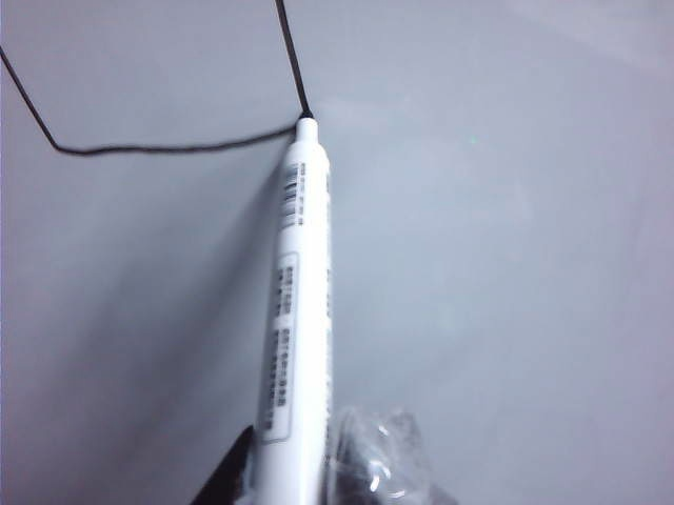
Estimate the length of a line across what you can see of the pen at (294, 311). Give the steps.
Physical span ≈ 1.4 cm
Opposite edges: (270, 309), (331, 316)
Apparent span = sqrt((331 - 270)^2 + (316 - 309)^2) = 61 px
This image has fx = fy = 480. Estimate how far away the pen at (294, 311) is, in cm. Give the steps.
Depth = focal length * physical span / apparent span = 480 * 1.4 / 61 = 11.0 cm
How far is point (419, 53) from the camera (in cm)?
14.1
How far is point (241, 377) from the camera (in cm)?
22.2
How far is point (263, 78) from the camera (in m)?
0.148
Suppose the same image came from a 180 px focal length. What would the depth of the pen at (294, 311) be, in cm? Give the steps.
Depth = focal length * physical span / apparent span = 180 * 1.4 / 61 = 4.1 cm
